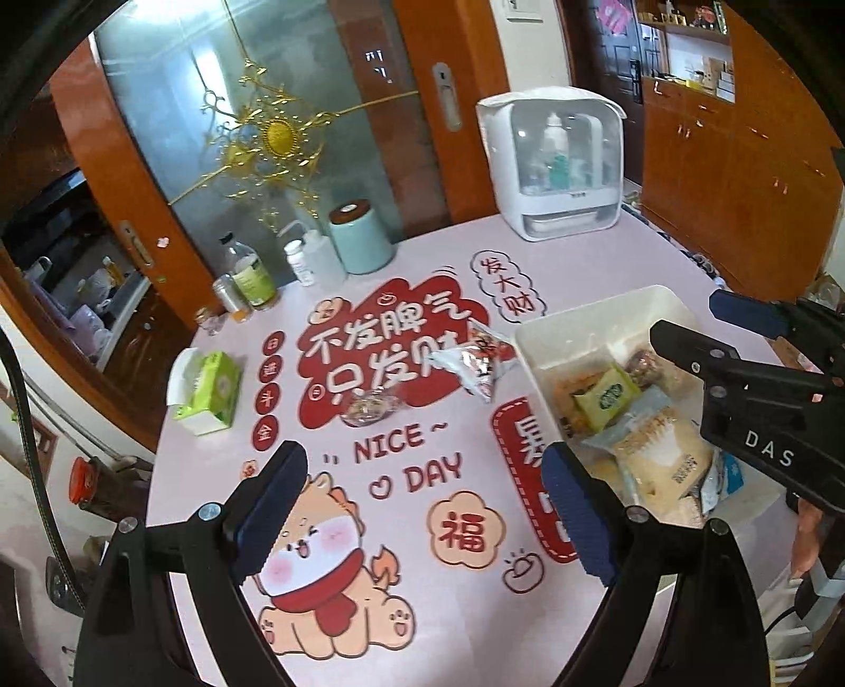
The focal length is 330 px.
Turn the picture upside down. Is the teal canister at (x=365, y=249) now to the right or left of the white appliance at (x=553, y=144)?
right
If the photo were a map with north at the top, would the green packet at (x=611, y=395) be north of the white appliance at (x=553, y=144)?
no
Which of the white appliance at (x=553, y=144) or the teal canister at (x=365, y=249) does not have the other one to its right, from the camera's view?
the white appliance
If told to leave out the narrower object, which of the teal canister at (x=365, y=249) or the green packet at (x=611, y=395) would you keep?
the teal canister
From a fixed spot the same distance from both, which of the teal canister at (x=365, y=249) or the green packet at (x=611, y=395) would need more zoom to fill the frame?
the green packet
A shout from the camera bounces off each object. Which of the teal canister at (x=365, y=249) or the green packet at (x=611, y=395) sends its echo back quicker?
the green packet
